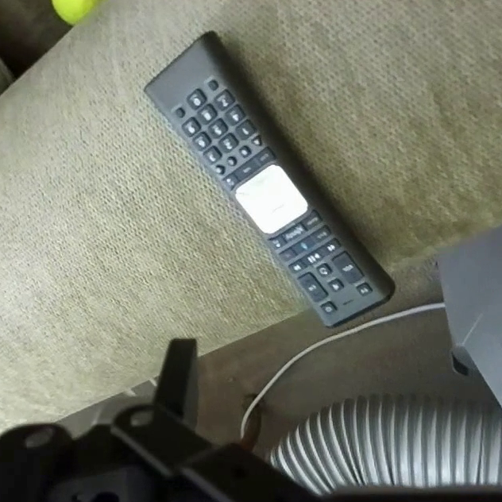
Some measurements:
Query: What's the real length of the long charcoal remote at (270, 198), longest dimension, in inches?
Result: 7.1 inches
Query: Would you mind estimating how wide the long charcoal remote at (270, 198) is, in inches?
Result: 1.7 inches
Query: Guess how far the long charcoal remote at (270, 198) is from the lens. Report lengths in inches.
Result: 13.2 inches
